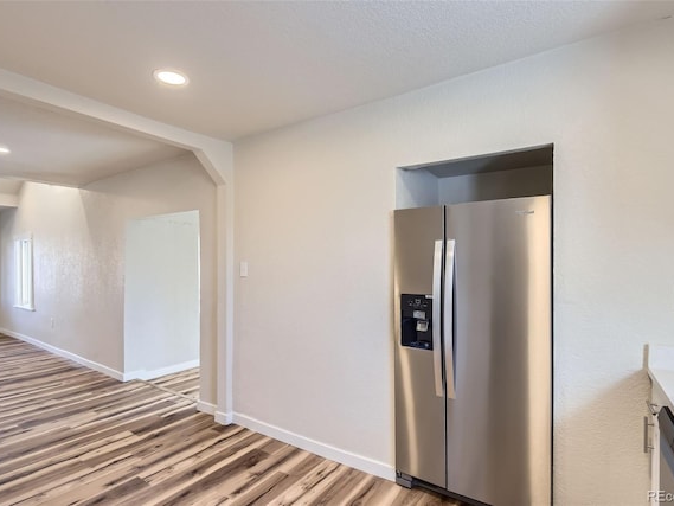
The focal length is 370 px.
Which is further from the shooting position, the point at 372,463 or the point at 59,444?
the point at 59,444

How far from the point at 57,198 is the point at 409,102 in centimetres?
587

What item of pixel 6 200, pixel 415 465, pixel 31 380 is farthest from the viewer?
pixel 6 200

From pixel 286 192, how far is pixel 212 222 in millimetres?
952

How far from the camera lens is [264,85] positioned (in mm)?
2208

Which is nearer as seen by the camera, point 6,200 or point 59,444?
point 59,444

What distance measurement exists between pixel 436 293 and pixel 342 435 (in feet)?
4.09

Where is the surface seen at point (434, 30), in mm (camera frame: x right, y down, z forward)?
(439, -1007, 1682)

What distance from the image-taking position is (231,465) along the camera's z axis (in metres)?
2.59

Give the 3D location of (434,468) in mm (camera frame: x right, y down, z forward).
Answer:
(561, 1244, 2149)

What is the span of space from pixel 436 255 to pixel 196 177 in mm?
2549

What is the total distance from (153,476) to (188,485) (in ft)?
0.94

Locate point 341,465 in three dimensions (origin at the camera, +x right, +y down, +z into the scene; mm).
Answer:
(33, 1443, 2547)

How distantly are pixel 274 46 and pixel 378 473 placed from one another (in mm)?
2542

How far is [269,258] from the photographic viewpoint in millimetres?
3008

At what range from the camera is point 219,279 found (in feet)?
10.8

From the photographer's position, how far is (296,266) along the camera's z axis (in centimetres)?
283

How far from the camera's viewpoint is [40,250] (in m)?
6.18

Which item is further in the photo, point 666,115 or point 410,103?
point 410,103

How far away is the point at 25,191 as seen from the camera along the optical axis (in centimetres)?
673

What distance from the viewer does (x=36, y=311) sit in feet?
20.8

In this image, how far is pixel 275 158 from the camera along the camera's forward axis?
298cm

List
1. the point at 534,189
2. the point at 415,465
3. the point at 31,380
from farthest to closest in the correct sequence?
the point at 31,380
the point at 534,189
the point at 415,465
